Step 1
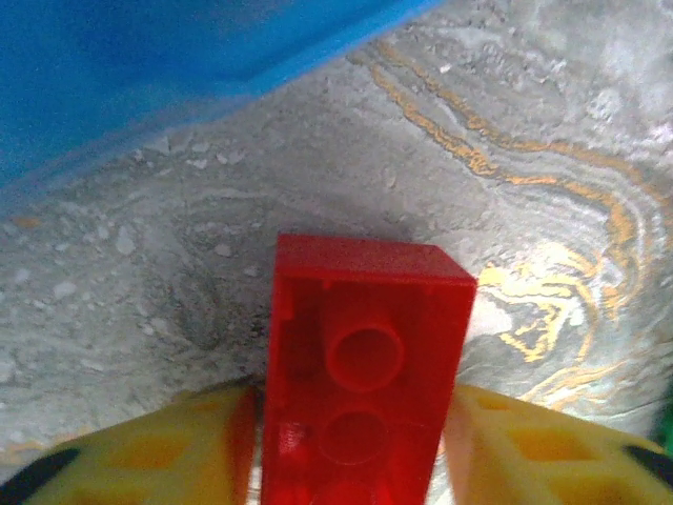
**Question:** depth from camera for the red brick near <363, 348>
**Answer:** It's 7.0 centimeters away.

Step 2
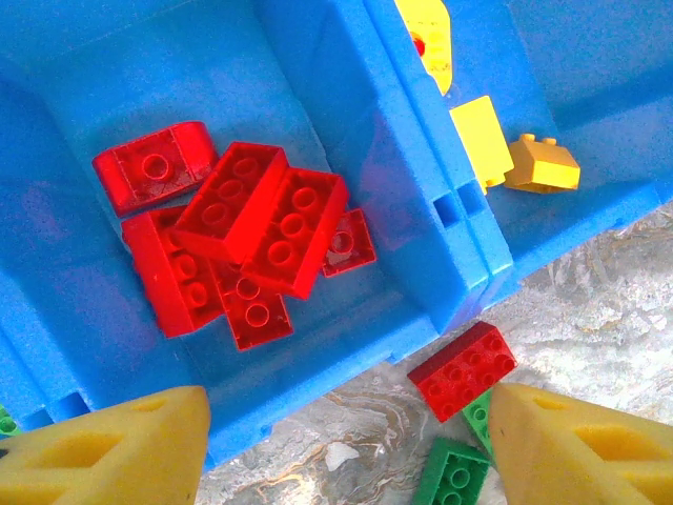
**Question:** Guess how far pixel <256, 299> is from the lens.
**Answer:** That's 22.8 centimeters.

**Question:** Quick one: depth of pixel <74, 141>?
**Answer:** The depth is 22.3 centimeters.

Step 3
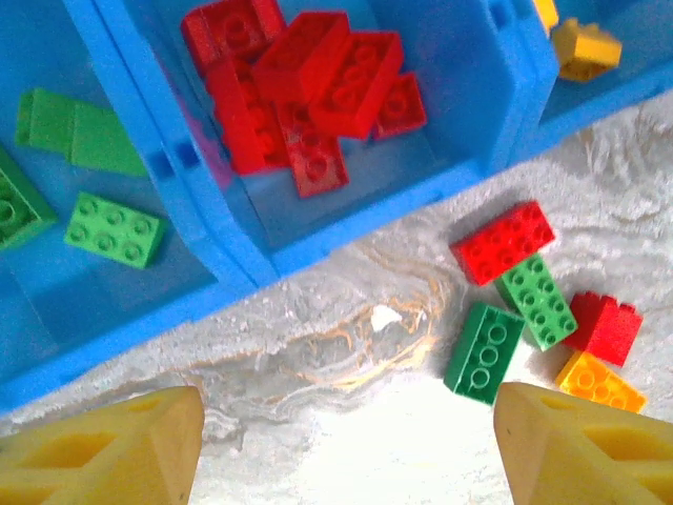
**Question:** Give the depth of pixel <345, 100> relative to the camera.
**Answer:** Pixel <345, 100> sits about 22.6 centimeters away.

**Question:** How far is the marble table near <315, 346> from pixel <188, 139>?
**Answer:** They're about 17.1 centimeters apart.

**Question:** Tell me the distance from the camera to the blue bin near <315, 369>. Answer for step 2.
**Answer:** Somewhere near 21.0 centimeters.

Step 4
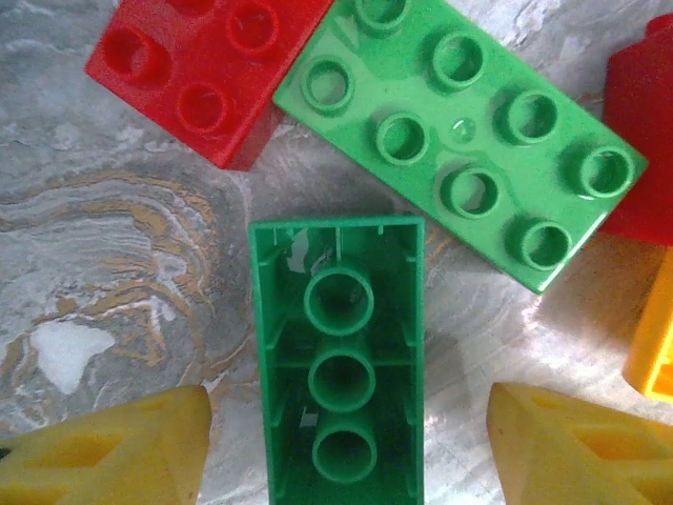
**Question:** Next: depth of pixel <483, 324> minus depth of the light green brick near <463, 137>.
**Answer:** Looks like 2.6 centimeters.

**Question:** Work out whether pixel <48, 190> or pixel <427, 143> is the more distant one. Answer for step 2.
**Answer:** Looks like pixel <48, 190>.

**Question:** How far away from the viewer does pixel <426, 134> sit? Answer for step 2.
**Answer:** Its depth is about 14.8 centimeters.

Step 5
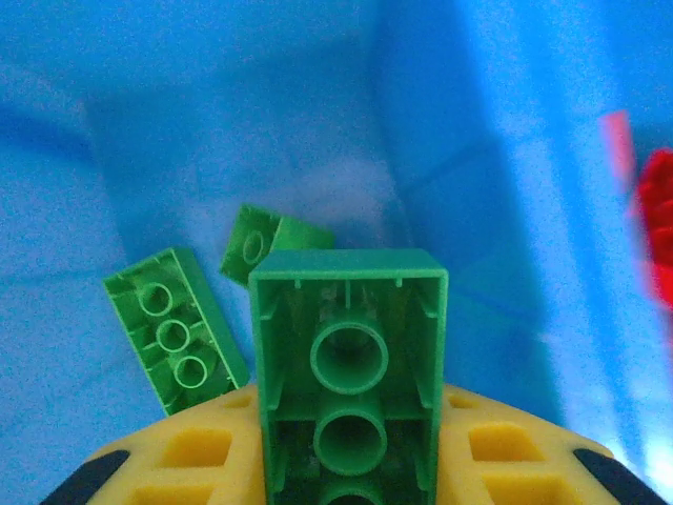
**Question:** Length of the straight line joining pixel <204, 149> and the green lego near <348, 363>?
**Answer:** Estimated: 13.8 centimeters.

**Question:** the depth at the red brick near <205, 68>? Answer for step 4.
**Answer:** About 7.5 centimeters.

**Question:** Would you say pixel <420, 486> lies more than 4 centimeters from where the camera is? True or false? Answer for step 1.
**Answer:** true

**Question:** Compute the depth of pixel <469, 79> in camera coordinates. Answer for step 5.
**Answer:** Estimated at 8.3 centimeters.

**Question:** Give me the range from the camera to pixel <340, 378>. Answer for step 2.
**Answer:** Around 20.6 centimeters.

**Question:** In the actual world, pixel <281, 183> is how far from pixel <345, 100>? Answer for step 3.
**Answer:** roughly 7.2 centimeters

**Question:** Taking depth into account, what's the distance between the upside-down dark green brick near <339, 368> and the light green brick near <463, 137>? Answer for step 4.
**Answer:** roughly 5.5 centimeters

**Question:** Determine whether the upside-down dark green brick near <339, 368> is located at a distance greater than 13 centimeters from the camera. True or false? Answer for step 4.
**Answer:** false

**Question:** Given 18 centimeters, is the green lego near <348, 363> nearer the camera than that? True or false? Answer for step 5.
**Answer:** true

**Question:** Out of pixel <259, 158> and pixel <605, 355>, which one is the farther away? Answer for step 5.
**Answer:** Pixel <259, 158>, I'd say.

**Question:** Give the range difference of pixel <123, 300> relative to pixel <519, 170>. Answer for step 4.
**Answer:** Roughly 2.7 centimeters.

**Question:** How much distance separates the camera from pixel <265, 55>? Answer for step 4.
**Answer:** Close to 7.2 centimeters.

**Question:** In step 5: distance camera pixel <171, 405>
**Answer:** About 16.5 centimeters.

